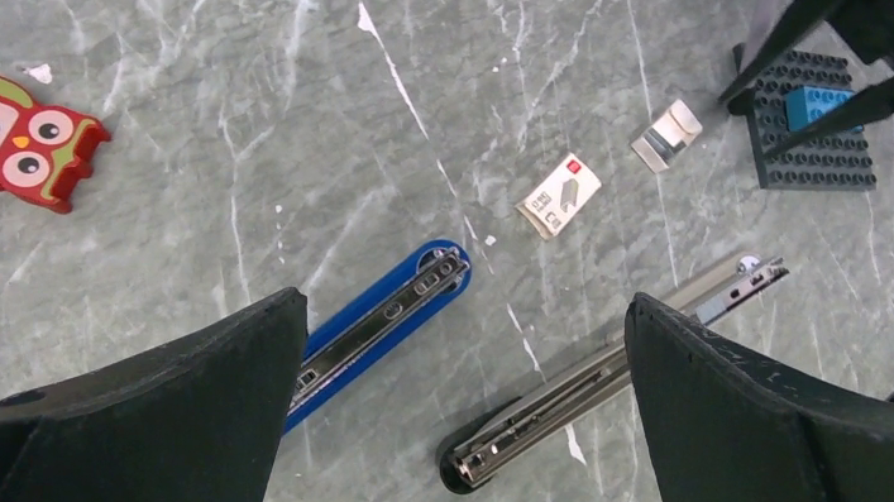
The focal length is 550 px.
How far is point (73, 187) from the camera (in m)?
0.273
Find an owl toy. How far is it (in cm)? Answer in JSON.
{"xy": [24, 143], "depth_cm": 25.7}
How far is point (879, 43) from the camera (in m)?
0.300
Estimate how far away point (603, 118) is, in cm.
40.3
